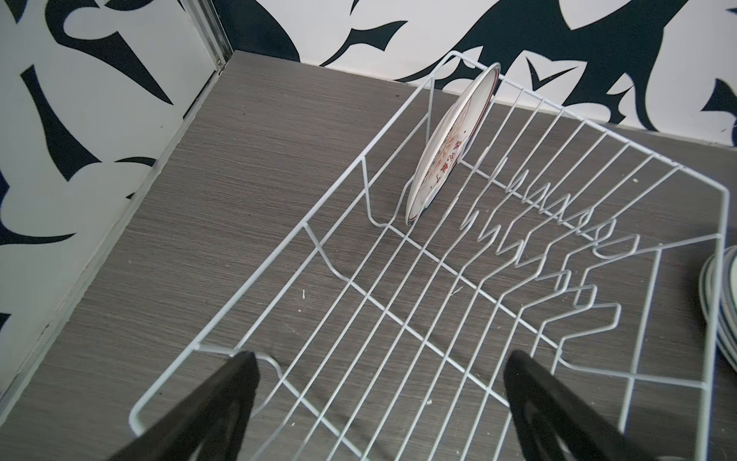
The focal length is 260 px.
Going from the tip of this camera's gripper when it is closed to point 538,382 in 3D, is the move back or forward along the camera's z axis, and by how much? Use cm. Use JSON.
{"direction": "back", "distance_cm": 2.3}

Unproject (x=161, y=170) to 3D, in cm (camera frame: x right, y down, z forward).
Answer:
(-30.6, -6.9, 36.7)

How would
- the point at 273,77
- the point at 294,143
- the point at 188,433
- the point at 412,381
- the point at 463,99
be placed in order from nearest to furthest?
the point at 188,433 → the point at 463,99 → the point at 412,381 → the point at 294,143 → the point at 273,77

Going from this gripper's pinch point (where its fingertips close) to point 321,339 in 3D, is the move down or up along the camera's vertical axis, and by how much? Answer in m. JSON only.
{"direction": "down", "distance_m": 0.072}

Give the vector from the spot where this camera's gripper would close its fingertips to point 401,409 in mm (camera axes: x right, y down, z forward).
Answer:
(27, 130, 170)

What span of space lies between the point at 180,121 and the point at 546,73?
2.161 ft

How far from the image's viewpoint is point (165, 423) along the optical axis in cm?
6.8

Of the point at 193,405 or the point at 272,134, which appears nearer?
the point at 193,405

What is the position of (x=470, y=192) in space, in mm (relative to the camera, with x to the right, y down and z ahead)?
(141, -41, 382)

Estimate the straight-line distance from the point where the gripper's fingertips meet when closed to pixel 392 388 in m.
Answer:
0.212

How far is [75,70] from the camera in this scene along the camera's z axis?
1.016 ft

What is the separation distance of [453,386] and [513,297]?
125 millimetres

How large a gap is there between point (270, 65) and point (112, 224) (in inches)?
13.71

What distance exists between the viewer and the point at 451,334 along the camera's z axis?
0.977 feet

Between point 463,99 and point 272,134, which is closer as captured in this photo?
point 463,99

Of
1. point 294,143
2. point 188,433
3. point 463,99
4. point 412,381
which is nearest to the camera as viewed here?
point 188,433

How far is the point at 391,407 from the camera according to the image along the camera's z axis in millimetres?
264

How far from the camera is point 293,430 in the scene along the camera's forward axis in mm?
254

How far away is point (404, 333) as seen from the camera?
29.5 cm

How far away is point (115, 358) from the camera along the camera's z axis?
27.2cm

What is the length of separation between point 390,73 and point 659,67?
17.37 inches

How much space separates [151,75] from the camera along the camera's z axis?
0.398m

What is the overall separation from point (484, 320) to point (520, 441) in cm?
24.8

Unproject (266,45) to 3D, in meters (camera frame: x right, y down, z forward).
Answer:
(-0.212, -0.322, 0.501)

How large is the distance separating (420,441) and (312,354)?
0.136m

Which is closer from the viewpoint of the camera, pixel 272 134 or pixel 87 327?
pixel 87 327

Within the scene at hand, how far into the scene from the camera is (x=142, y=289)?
0.988 ft
